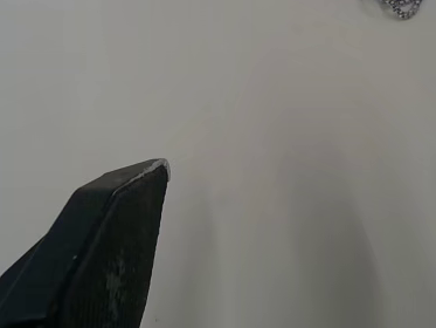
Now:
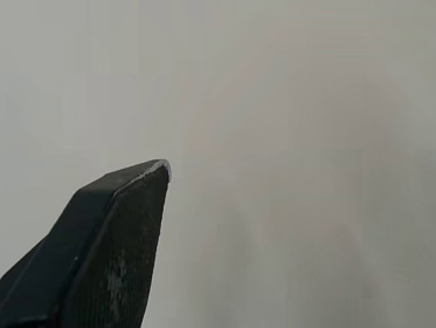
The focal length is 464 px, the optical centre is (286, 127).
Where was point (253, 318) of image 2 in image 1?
[259, 176]
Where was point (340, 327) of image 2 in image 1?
[341, 204]
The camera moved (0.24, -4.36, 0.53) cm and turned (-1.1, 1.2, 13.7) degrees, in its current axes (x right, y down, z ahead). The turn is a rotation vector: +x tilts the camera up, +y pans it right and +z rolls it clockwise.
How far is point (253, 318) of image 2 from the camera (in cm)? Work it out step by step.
Match in image 1: (259, 176)
Lens distortion: small
With the camera's turn undone = (259, 176) rotated by (1.1, -1.2, -13.7) degrees = (261, 173)
Shift in y = 173 - 318 = -145 px
Pixels from centre = 173 - 127 = 46 px
Depth = (focal length * move down - pixels from centre * move ahead) / shift = (464 * (-4.36) - 46 * 0.53) / (-145) = (-2023.04 - 24.38) / (-145) = -2047.42 / (-145) = 14.1 cm
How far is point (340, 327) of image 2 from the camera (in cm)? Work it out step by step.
Match in image 1: (341, 204)
Lens distortion: small
With the camera's turn undone = (341, 204) rotated by (1.1, -1.2, -13.7) degrees = (347, 181)
Shift in y = 181 - 327 = -146 px
Pixels from centre = 181 - 127 = 54 px
Depth = (focal length * move down - pixels from centre * move ahead) / shift = (464 * (-4.36) - 54 * 0.53) / (-146) = (-2023.04 - 28.62) / (-146) = -2051.66 / (-146) = 14.1 cm
